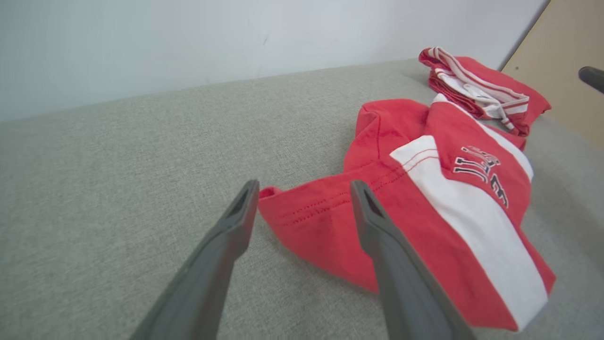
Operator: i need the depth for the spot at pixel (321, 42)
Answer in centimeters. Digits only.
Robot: 50.5
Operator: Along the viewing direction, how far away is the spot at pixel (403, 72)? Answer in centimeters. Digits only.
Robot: 41.3
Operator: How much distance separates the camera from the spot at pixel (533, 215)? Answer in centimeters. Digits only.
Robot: 19.8
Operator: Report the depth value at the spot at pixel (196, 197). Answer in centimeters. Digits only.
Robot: 15.8
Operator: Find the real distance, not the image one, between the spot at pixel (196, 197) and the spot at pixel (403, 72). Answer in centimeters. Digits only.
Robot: 40.8
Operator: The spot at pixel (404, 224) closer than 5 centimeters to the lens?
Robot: No
